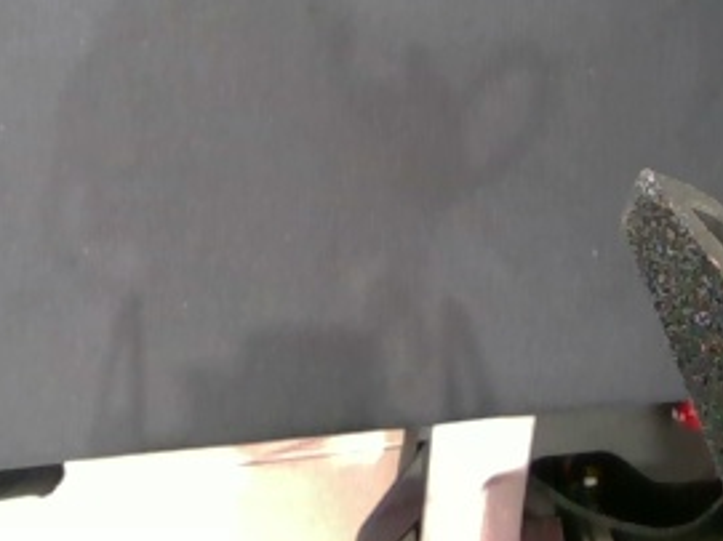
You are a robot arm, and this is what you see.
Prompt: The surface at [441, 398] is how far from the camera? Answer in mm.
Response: 284 millimetres

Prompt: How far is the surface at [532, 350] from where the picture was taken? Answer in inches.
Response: 11.3 inches

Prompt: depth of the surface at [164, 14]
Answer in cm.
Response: 27.9 centimetres

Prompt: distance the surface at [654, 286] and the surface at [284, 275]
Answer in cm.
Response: 16.8 centimetres

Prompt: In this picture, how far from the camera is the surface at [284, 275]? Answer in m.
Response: 0.281 metres

